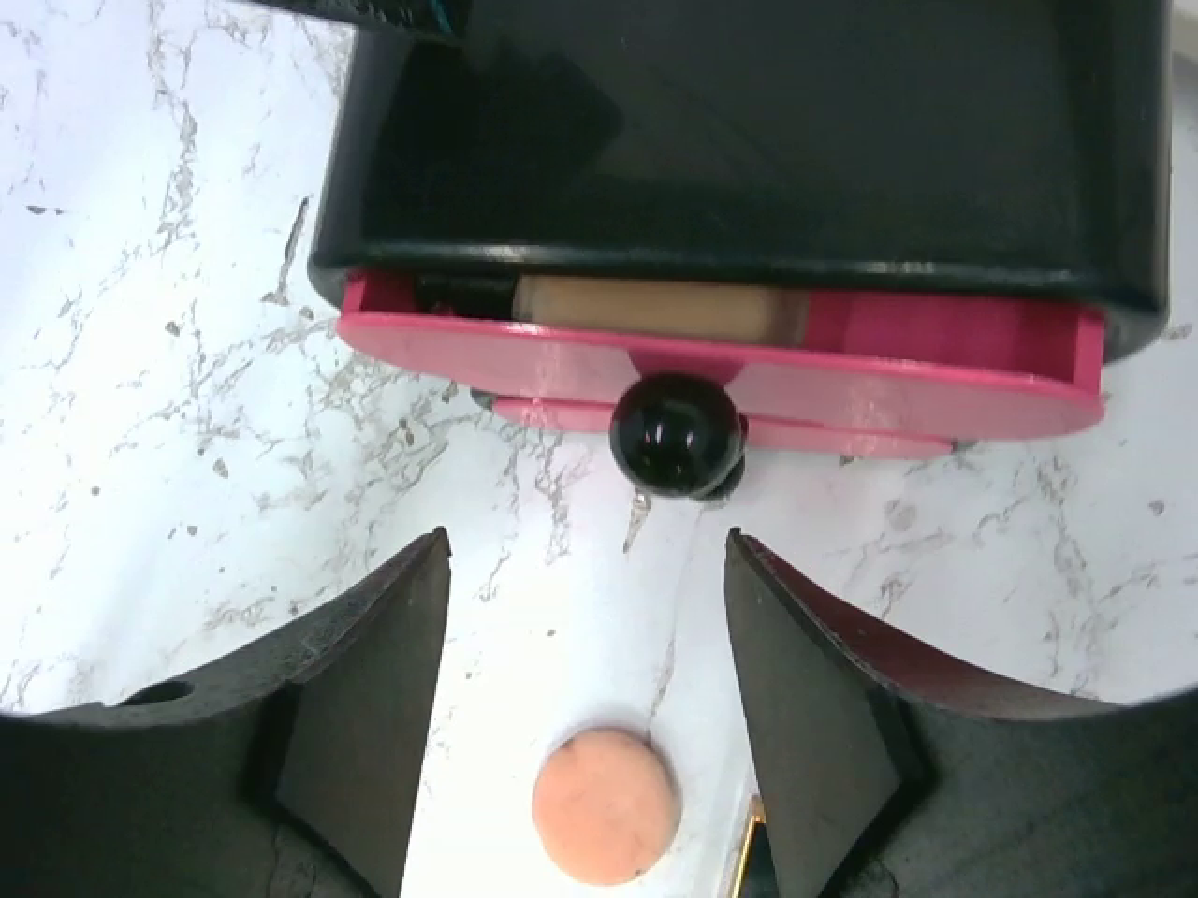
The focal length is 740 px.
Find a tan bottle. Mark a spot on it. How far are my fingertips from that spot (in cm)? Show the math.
Where the fingertips would meet: at (586, 553), depth ~ 14.9 cm
Tan bottle: at (656, 309), depth ~ 16.1 cm
Ahead = object depth - fingertip depth = 16.1 - 14.9 = 1.2 cm
Right of the fingertips ~ 1.5 cm
Down from the fingertips ~ -5.2 cm
Straight-line distance = sqrt(ahead**2 + right**2 + down**2) = sqrt(1.2**2 + 1.5**2 + (-5.2)**2) = 5.5 cm
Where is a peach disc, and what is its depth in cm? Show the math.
Location: (607, 809)
Opposite edges: (540, 841), (668, 772)
Size in the image = sqrt((668 - 540)**2 + (841 - 772)**2) = 145 px
Actual size ~ 6.1 cm
Distance from the camera = focal length * actual size / size in the image = 740 * 6.1 / 145 = 31.1 cm
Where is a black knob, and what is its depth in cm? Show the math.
Location: (674, 434)
Opposite edges: (611, 428), (743, 442)
Size in the image = sqrt((743 - 611)**2 + (442 - 428)**2) = 133 px
Actual size ~ 3.1 cm
Distance from the camera = focal length * actual size / size in the image = 740 * 3.1 / 133 = 17.2 cm
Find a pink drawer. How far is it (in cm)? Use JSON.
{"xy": [751, 367], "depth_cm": 15.9}
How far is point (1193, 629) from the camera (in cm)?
27.7
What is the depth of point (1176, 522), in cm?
28.4
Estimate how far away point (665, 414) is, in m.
0.16
